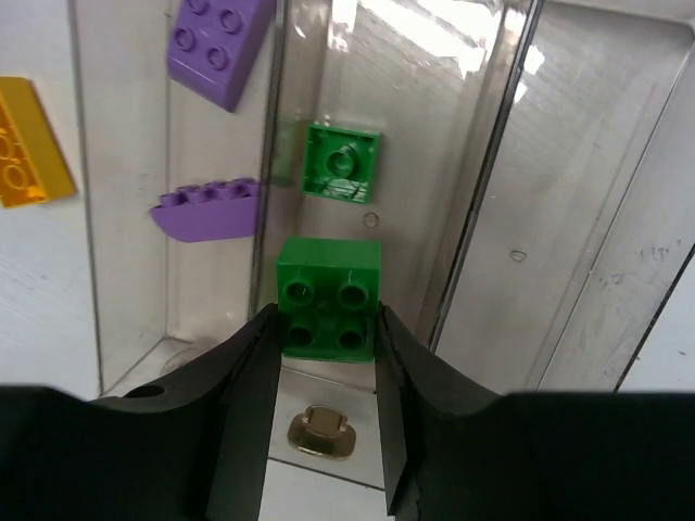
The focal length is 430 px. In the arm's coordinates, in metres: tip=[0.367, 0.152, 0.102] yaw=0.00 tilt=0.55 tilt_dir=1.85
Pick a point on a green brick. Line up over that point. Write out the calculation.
Green brick: at (329, 277)
Where the gripper would land: (329, 314)
Offset right in the picture ≈ 0.002 m
Offset up in the picture ≈ 0.017 m
Picture right, in the arm's axes = (cos(yaw), sin(yaw)) = (cos(0.00), sin(0.00)) = (1.000, 0.000)
Picture up, in the arm's axes = (-sin(yaw), cos(yaw)) = (0.000, 1.000)
Move = offset right × picture right + offset up × picture up = 0.002 × (1.000, 0.000) + 0.017 × (0.000, 1.000) = (0.002, 0.017) m
Goal = tip + move = (0.367, 0.152) + (0.002, 0.017) = (0.369, 0.169) m
Distance to move = √(0.002² + 0.017²) = 0.017 m
Lined up already (within 0.02 m)? 0.017 < 0.02, so yes
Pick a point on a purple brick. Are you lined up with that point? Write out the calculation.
Purple brick: at (218, 35)
Where the gripper would land: (329, 314)
Offset right in the picture ≈ -0.060 m
Offset up in the picture ≈ 0.097 m
Picture right, in the arm's axes = (cos(yaw), sin(yaw)) = (cos(0.00), sin(0.00)) = (1.000, 0.000)
Picture up, in the arm's axes = (-sin(yaw), cos(yaw)) = (0.000, 1.000)
Move = offset right × picture right + offset up × picture up = -0.060 × (1.000, 0.000) + 0.097 × (0.000, 1.000) = (-0.060, 0.097) m
Goal = tip + move = (0.367, 0.152) + (-0.060, 0.097) = (0.307, 0.249) m
Distance to move = √((-0.060)² + 0.097²) = 0.114 m
Lined up (within 0.02 m)? 0.114 ≥ 0.02, so no
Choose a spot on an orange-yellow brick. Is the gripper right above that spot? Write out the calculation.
Orange-yellow brick: at (35, 174)
Where the gripper would land: (329, 314)
Offset right in the picture ≈ -0.172 m
Offset up in the picture ≈ 0.035 m
Picture right, in the arm's axes = (cos(yaw), sin(yaw)) = (cos(0.00), sin(0.00)) = (1.000, 0.000)
Picture up, in the arm's axes = (-sin(yaw), cos(yaw)) = (0.000, 1.000)
Move = offset right × picture right + offset up × picture up = -0.172 × (1.000, 0.000) + 0.035 × (0.000, 1.000) = (-0.172, 0.035) m
Goal = tip + move = (0.367, 0.152) + (-0.172, 0.035) = (0.195, 0.187) m
Distance to move = √((-0.172)² + 0.035²) = 0.176 m
Lined up (within 0.02 m)? 0.176 ≥ 0.02, so no
